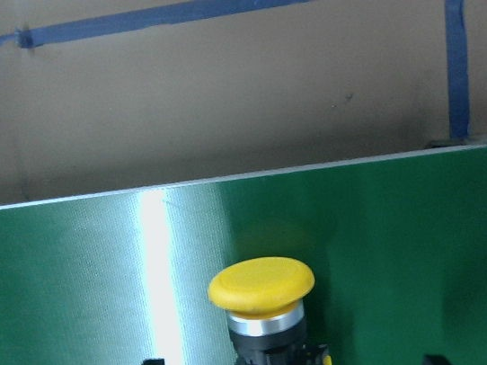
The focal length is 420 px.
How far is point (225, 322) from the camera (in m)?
0.18
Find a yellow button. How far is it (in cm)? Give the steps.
Pixel: (261, 285)
Edge pixels: (209, 285), (313, 285)
Span in pixels = 313 − 209 = 104 px
True span ≈ 4.0 cm
Distance = focal length × true span / span in pixels = 420 × 4.0 / 104 = 16.2 cm
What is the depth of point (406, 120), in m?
0.22
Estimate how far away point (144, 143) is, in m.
0.24
